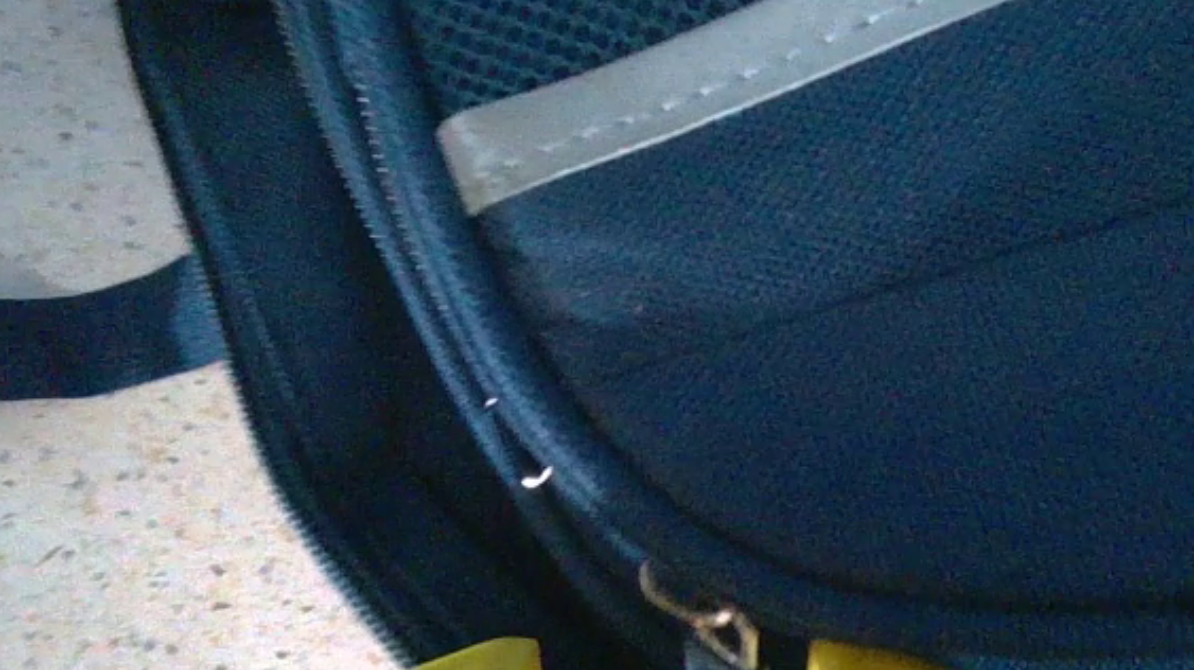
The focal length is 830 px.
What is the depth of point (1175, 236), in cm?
8.5
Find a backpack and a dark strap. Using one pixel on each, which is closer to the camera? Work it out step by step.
Backpack: pixel (730, 263), depth ≈ 9.1 cm
Dark strap: pixel (128, 333), depth ≈ 18.5 cm
Compare the depths: 9.1 < 18.5
Closer: backpack
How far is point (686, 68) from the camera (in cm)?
9.0
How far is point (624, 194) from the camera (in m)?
0.092
